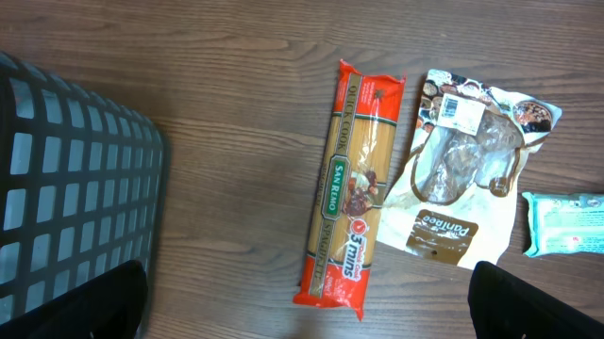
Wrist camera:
| side shift to align with the red-and-orange spaghetti pack @ column 349, row 189 | Right: 55 mm. |
| gap fingertips the brown-and-white pouch @ column 462, row 179 | 334 mm. |
| the red-and-orange spaghetti pack @ column 349, row 189 approach depth from fingertips | 250 mm. |
